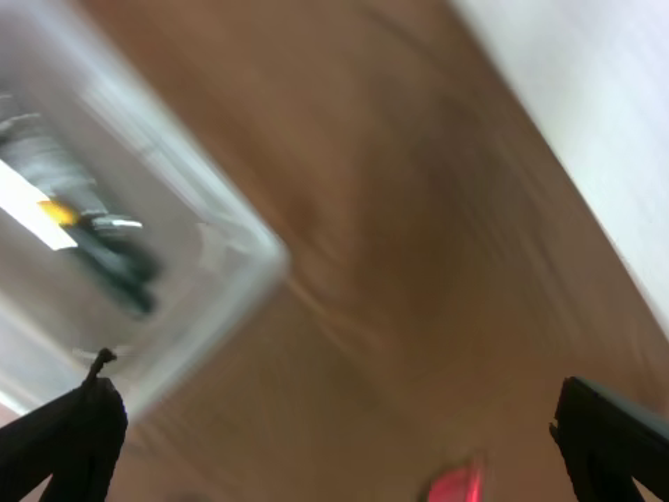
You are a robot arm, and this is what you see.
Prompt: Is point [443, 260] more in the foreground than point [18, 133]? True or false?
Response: false

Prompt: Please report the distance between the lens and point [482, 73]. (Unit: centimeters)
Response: 51.6 cm

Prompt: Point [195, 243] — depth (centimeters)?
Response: 40.1 cm

